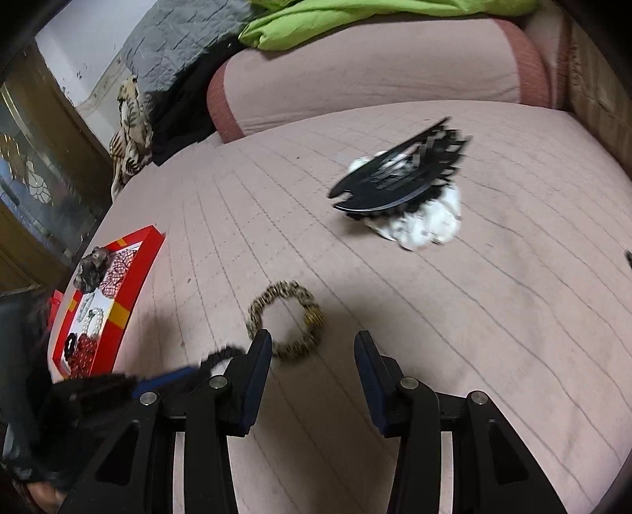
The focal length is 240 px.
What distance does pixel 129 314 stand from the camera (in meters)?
0.246

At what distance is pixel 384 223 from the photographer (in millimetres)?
179

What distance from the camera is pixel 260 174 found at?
31.4cm

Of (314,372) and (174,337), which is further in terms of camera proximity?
(174,337)

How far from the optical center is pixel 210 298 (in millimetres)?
214

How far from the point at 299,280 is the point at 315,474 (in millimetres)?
142

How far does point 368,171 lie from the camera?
0.502 ft

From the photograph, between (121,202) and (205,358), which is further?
(121,202)

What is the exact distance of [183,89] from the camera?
0.465 m

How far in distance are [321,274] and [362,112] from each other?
0.321 m

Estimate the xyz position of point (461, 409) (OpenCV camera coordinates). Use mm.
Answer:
(53, 49, 64)

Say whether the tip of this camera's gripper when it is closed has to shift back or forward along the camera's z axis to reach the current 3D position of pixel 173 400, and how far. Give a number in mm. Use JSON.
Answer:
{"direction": "back", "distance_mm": 60}

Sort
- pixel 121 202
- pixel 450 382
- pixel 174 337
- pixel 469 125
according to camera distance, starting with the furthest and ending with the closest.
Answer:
pixel 121 202
pixel 469 125
pixel 174 337
pixel 450 382

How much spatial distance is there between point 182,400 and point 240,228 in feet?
0.693

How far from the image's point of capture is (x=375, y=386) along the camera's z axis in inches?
3.11

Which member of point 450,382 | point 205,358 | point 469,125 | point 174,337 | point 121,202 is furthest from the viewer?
point 121,202

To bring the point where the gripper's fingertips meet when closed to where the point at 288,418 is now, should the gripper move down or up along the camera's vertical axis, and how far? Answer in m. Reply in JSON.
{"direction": "down", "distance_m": 0.056}

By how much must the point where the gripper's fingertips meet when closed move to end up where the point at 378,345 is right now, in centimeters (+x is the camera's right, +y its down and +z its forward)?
(4.0, 0.9, 1.3)

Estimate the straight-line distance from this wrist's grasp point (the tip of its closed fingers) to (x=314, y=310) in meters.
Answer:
0.041

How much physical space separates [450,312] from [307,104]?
0.466 metres

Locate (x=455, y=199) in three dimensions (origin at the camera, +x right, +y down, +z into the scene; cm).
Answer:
(11.1, -5.6, 15.9)

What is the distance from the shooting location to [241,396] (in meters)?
0.071

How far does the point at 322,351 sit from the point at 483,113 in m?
0.409

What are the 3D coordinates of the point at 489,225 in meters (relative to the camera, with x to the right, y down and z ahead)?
(0.142, -0.037, 0.154)

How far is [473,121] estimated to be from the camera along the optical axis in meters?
0.239

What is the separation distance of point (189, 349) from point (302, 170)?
9.24 inches

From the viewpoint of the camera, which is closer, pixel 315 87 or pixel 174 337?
pixel 174 337
